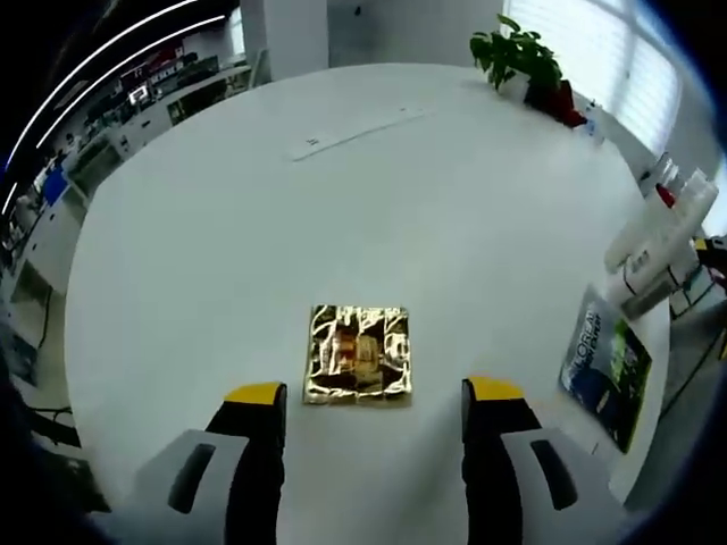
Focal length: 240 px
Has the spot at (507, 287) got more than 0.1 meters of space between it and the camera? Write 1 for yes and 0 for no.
1
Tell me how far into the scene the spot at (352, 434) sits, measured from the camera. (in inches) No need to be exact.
Looks like 5 inches.
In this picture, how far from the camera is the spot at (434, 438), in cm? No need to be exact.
That's 11 centimeters.
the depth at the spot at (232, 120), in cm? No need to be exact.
It's roughly 37 centimeters from the lens.
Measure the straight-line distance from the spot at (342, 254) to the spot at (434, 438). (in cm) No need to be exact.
Roughly 14 centimeters in a straight line.
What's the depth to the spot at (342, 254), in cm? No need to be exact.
Estimated at 18 centimeters.
